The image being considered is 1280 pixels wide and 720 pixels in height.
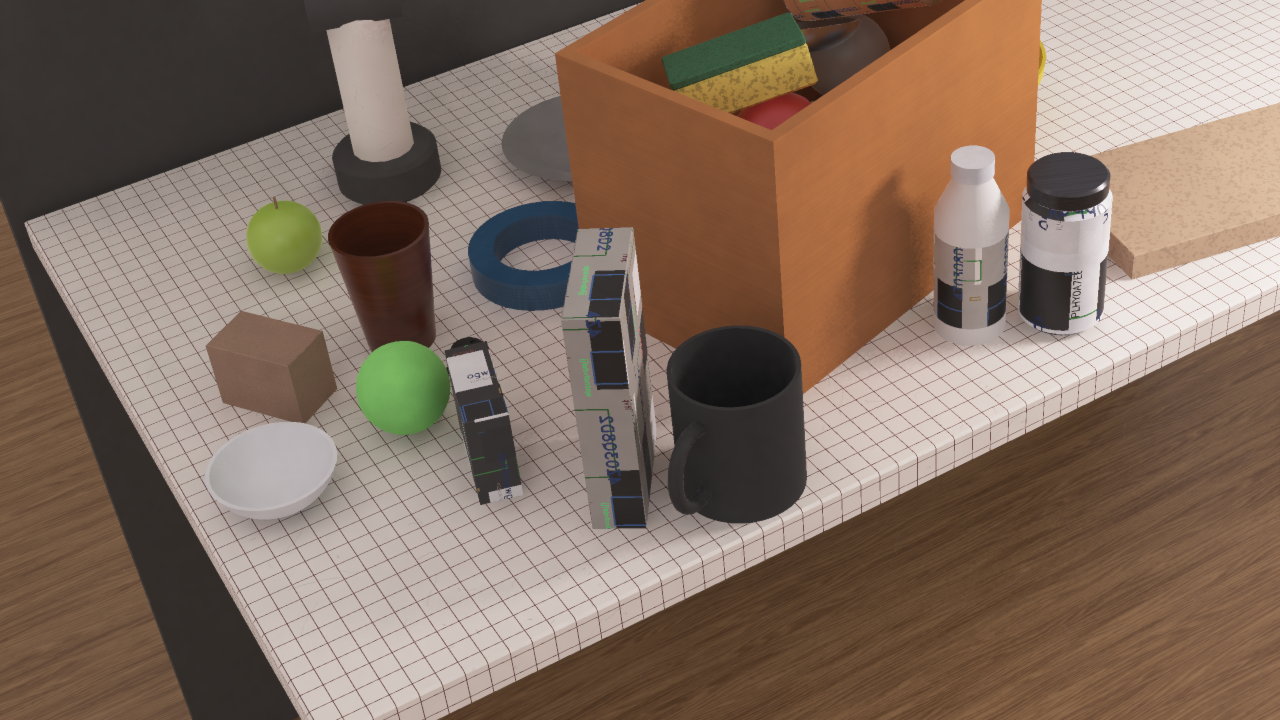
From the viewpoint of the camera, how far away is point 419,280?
1.358m

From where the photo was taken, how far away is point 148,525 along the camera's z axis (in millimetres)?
1845

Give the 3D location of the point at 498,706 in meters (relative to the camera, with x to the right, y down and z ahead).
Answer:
(-0.158, 0.387, 2.072)

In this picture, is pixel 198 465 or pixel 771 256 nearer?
pixel 771 256

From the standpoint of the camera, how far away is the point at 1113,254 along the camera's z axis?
1.407m

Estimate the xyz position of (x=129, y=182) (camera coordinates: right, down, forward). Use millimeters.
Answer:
(-452, -157, 1641)

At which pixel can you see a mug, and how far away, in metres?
(736, 442), 1.180 metres

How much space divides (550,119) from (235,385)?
42.0cm

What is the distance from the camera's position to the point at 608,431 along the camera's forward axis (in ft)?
3.863

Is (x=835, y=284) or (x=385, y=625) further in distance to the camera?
(x=835, y=284)

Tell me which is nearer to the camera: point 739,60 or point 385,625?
point 385,625

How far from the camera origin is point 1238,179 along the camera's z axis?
1440mm

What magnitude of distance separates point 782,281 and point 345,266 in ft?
1.062

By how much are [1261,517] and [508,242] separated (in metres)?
1.129

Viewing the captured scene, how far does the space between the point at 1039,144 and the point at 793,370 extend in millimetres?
445

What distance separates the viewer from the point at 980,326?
1337 mm

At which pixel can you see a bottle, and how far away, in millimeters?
[970,251], 1295 millimeters

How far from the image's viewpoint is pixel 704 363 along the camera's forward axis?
1.241 metres

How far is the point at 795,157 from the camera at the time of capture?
120.2cm
